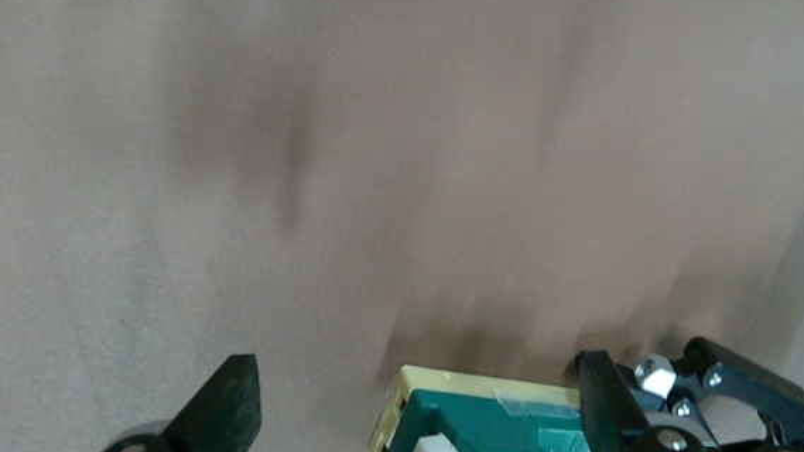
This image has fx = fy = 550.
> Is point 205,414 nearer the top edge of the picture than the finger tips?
No.
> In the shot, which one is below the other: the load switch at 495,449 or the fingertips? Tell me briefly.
The load switch at 495,449 appears below the fingertips in the shot.
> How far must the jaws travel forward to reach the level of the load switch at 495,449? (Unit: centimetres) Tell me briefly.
About 3.2 cm along the axis.
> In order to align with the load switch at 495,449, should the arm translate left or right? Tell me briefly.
For the load switch at 495,449, it's right.
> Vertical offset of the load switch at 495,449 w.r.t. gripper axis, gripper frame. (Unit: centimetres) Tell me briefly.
The load switch at 495,449 is 5.0 cm down.
